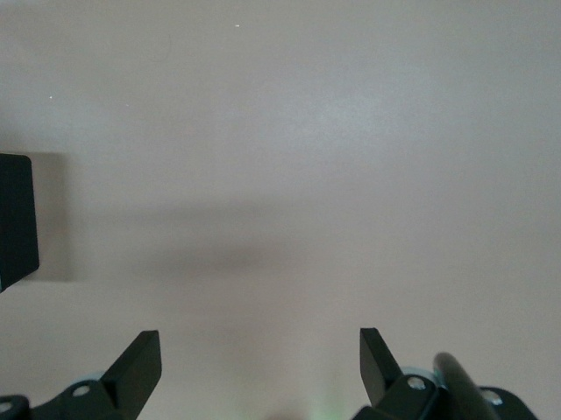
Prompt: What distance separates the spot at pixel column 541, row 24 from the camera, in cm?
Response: Approximately 56.1cm

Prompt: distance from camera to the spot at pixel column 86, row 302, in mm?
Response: Approximately 675mm

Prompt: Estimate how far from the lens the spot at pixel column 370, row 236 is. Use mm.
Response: Approximately 634mm

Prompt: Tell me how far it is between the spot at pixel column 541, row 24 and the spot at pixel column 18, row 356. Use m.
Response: Approximately 1.165m

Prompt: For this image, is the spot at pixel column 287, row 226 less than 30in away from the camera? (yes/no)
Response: Yes

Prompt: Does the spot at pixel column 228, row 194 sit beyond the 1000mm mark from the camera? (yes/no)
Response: No

